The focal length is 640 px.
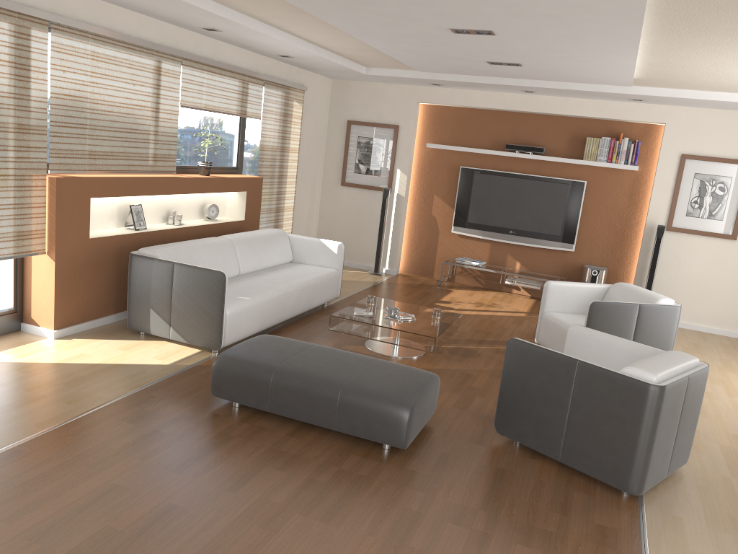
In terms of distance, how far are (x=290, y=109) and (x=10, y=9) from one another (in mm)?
3897

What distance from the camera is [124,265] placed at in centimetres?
538

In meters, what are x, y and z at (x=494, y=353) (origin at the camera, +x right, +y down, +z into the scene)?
(1.12, 0.68, 5.69)

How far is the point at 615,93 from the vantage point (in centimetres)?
677

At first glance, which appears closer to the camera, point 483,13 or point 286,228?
point 483,13

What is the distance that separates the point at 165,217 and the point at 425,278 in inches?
150

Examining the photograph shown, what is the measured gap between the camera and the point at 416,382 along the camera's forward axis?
12.4ft

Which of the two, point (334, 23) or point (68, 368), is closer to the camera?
point (68, 368)

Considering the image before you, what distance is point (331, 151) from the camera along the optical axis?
8.84 m

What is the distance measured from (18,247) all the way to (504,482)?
11.8 feet

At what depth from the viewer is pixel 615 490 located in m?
3.47

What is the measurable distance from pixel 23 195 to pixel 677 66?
5134mm

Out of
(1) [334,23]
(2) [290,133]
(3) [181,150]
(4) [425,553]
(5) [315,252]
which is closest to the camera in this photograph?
(4) [425,553]

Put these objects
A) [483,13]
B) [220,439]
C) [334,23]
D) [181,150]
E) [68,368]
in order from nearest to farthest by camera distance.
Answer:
[220,439]
[483,13]
[68,368]
[334,23]
[181,150]

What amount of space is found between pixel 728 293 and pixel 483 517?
5.66 meters

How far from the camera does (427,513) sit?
3.04 meters

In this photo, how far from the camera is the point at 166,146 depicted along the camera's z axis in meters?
5.73

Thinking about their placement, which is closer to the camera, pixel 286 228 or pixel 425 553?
pixel 425 553

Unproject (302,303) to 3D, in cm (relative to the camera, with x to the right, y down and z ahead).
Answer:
(-62, 25, 595)

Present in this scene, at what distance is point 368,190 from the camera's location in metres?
8.73

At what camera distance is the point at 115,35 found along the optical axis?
493 cm

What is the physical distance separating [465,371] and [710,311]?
3.97 meters

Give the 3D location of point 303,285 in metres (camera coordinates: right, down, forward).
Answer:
(-0.61, 0.08, 5.93)
